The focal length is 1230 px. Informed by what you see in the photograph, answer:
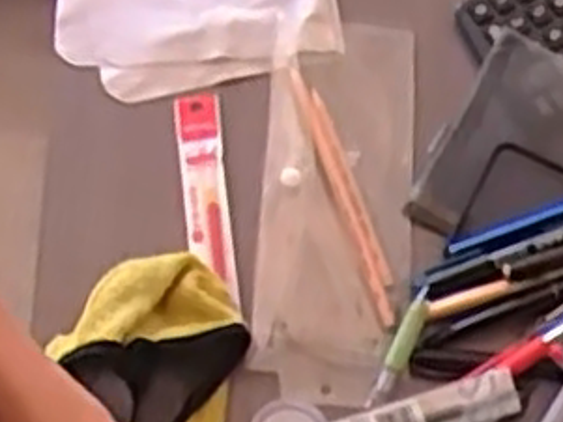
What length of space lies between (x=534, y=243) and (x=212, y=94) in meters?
0.208

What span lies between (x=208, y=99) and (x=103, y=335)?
177 mm

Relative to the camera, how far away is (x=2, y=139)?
161.7 centimetres

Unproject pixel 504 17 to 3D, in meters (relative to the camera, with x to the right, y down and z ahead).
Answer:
(0.134, -0.117, 0.734)

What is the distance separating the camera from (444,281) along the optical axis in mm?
658

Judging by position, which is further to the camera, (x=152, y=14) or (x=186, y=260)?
(x=152, y=14)

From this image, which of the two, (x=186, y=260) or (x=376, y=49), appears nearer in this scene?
(x=186, y=260)

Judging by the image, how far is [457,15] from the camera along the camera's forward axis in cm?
74.3

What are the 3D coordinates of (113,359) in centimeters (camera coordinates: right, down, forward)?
(-8.2, 7.3, 60.8)

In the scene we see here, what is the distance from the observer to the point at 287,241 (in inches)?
26.78

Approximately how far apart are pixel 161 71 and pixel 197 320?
0.538ft

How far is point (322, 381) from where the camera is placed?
2.138 feet

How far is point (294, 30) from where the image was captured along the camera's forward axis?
734mm

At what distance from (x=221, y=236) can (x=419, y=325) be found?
0.121 metres

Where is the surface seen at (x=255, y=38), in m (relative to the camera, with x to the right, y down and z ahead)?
(-0.016, -0.104, 0.738)

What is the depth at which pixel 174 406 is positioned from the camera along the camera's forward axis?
24.61 inches

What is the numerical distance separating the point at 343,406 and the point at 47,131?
1.044 metres

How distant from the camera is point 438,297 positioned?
655mm

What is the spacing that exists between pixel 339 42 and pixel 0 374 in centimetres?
32.7

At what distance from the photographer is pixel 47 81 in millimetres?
1598

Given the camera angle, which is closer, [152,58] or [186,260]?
[186,260]
